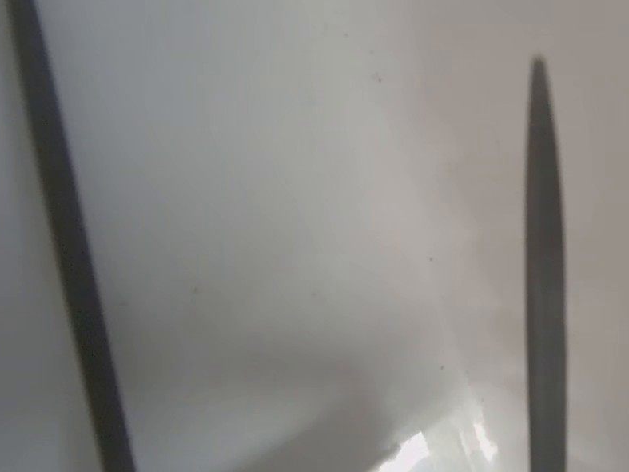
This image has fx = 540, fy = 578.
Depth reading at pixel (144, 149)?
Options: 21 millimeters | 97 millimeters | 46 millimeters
97 millimeters
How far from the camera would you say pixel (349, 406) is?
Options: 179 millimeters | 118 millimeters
118 millimeters
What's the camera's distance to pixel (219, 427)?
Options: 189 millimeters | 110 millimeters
110 millimeters
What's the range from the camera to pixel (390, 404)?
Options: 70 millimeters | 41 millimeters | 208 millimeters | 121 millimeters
121 millimeters
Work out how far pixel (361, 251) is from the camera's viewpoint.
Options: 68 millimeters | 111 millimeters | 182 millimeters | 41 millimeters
111 millimeters
